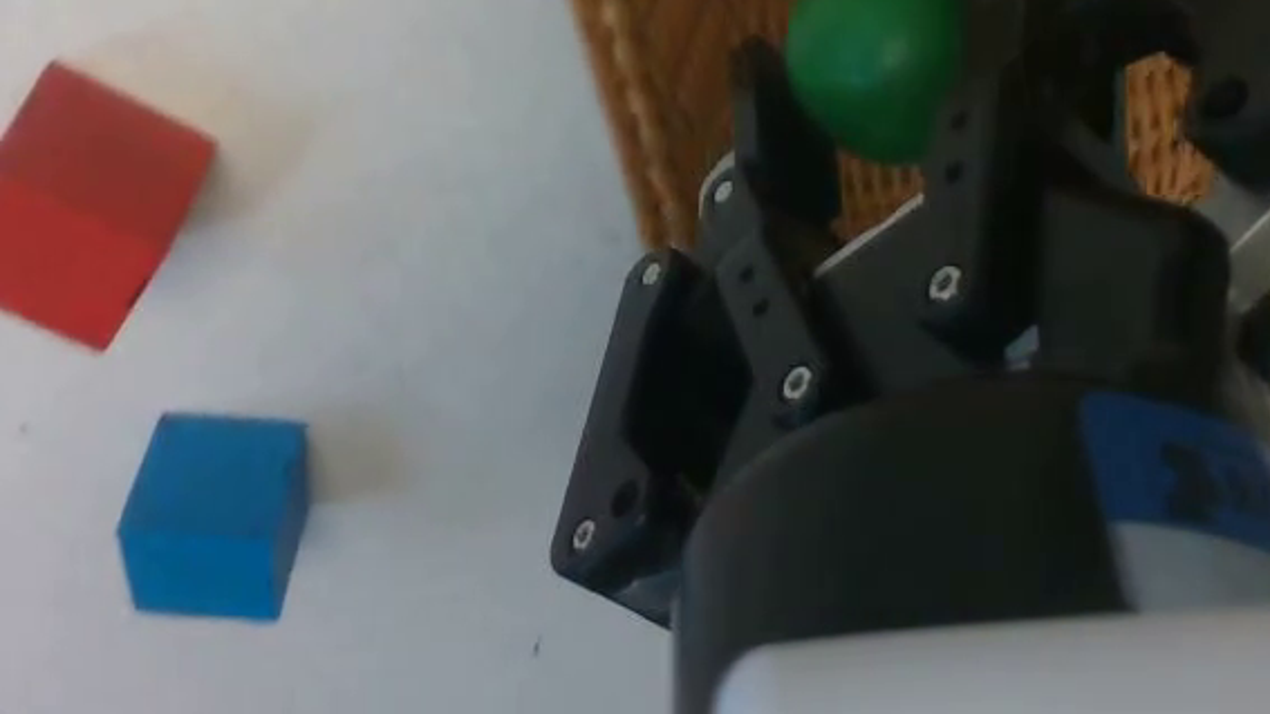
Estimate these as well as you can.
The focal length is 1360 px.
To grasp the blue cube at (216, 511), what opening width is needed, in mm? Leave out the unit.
60
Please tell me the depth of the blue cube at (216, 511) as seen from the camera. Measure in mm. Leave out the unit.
453
